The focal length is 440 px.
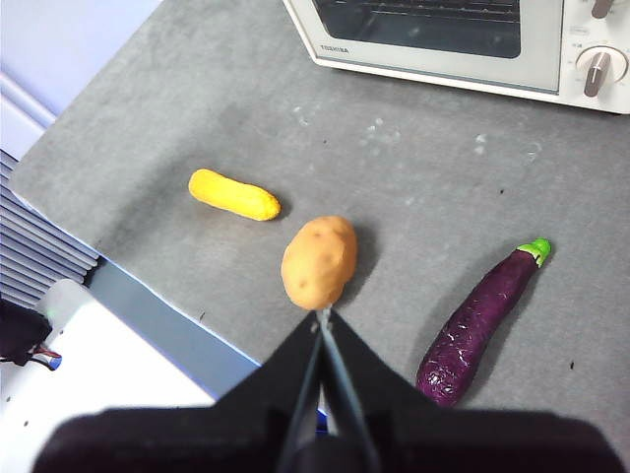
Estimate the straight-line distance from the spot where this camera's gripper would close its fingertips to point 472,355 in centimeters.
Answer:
23.5

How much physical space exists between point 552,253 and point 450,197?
0.346ft

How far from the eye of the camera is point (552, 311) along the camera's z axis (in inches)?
13.90

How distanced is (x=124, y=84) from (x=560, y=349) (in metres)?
0.767

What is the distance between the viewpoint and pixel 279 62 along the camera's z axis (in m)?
0.642

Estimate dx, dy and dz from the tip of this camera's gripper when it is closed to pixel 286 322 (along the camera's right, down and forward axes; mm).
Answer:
(-35, 61, 303)

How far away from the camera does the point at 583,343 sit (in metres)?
0.335

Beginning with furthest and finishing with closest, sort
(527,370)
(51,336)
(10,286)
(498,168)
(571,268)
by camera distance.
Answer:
(10,286), (51,336), (498,168), (571,268), (527,370)

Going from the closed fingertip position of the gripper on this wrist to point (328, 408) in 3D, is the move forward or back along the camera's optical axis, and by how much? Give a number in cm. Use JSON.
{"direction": "back", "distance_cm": 2.3}

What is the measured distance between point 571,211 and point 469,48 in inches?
6.85

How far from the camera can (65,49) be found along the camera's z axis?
1274 millimetres

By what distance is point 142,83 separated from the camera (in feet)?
2.479

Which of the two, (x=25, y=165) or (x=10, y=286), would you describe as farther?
(x=10, y=286)

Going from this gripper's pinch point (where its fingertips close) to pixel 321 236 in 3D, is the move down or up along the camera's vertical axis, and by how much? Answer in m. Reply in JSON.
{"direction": "up", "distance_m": 0.025}

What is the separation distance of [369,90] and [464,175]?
7.08 inches

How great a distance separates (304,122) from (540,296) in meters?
0.343

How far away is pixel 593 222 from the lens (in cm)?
37.4

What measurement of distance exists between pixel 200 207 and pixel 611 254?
17.26 inches

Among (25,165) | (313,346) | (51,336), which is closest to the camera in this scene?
(313,346)

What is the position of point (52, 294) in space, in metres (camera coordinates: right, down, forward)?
(-0.356, 0.078, 0.587)

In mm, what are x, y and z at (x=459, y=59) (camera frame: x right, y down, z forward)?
(132, -170, 433)

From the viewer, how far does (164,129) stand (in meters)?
0.669

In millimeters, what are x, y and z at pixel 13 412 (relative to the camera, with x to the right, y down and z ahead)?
(-360, 207, 515)

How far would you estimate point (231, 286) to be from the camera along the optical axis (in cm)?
48.3

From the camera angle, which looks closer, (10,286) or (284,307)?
(284,307)

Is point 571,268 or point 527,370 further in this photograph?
point 571,268

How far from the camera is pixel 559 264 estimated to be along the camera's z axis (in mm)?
368
